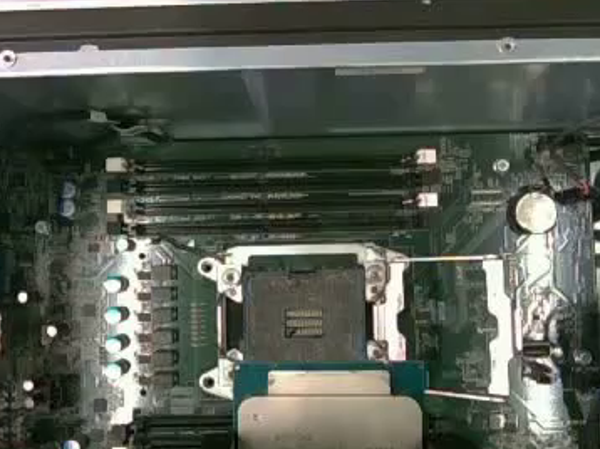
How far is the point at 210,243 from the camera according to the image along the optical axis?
1.076ft

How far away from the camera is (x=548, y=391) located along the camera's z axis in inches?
12.76

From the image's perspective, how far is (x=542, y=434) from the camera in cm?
32.3

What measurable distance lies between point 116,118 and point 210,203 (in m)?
0.061

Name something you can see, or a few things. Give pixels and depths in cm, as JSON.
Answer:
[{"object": "cpu cover", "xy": [496, 325], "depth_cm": 32.6}]

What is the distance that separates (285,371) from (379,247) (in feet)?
0.564

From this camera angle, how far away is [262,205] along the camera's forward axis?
328 millimetres

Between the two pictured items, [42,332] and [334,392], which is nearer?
[334,392]

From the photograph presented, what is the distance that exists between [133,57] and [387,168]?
171 mm

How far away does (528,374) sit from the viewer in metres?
0.324

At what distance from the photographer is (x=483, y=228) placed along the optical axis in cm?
32.8

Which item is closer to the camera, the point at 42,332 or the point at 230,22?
the point at 230,22

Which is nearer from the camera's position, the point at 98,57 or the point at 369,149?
the point at 98,57

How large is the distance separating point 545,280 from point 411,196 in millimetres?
78

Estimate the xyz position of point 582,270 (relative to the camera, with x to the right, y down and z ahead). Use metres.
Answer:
(0.138, 0.023, 0.327)

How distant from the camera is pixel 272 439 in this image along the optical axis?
155 mm

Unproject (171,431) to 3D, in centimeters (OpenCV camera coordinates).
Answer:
(-6.2, 9.9, 32.1)

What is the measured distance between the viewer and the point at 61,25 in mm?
182
